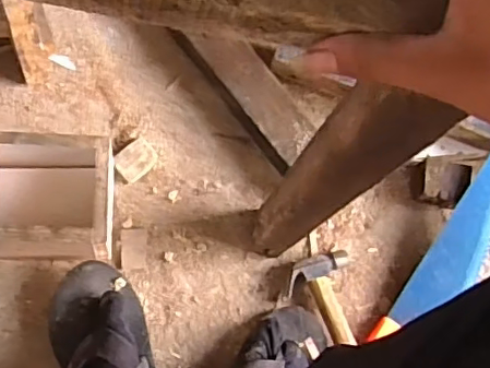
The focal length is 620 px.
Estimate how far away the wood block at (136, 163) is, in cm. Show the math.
Opposite edges: (117, 173), (152, 146)
True size ≈ 5.6 cm
Size in pixels = √((152 - 117)² + (173 - 146)²) = 44 px
Depth = focal length × true size / size in pixels = 620 × 5.6 / 44 = 78.9 cm
